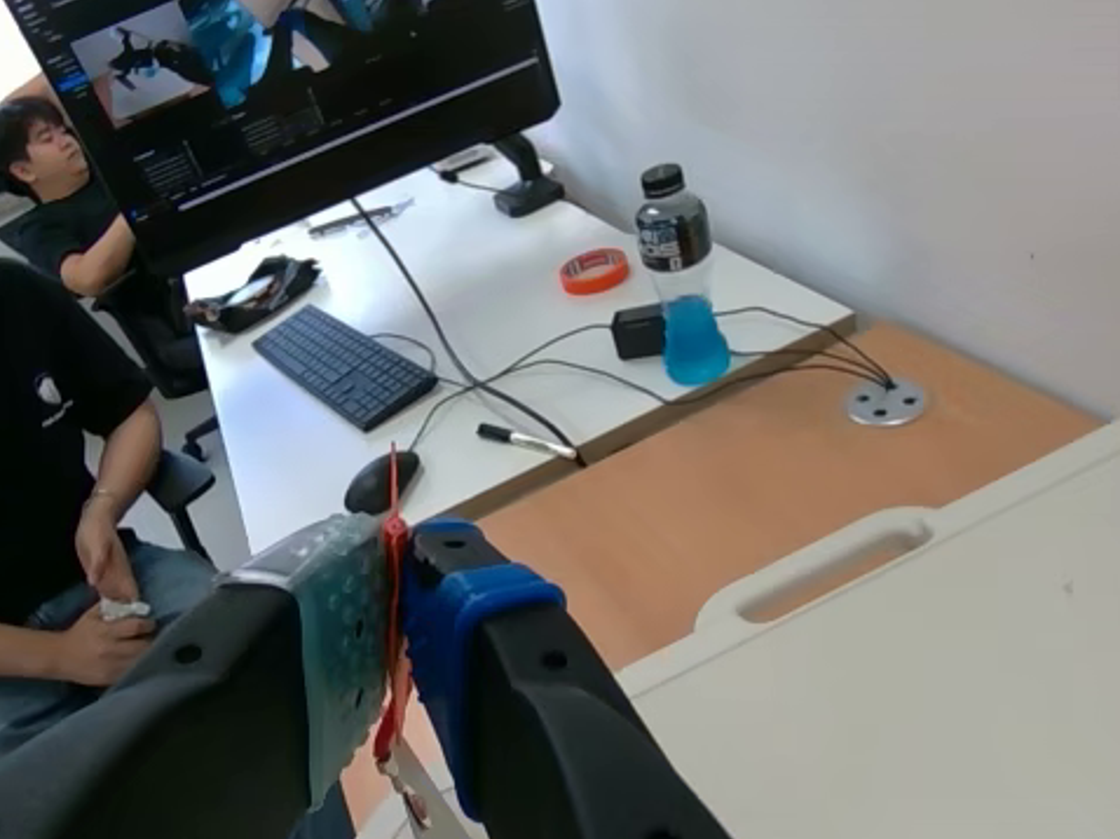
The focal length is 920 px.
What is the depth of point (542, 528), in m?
0.877
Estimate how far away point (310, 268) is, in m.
1.512
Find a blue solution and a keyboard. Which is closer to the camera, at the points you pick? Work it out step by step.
Blue solution: at (694, 338), depth: about 95.1 cm
Keyboard: at (362, 378), depth: about 118.0 cm
Depths: 95.1 < 118.0
Closer: blue solution
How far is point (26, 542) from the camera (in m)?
1.208
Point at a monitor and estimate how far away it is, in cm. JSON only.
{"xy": [235, 104], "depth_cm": 115.3}
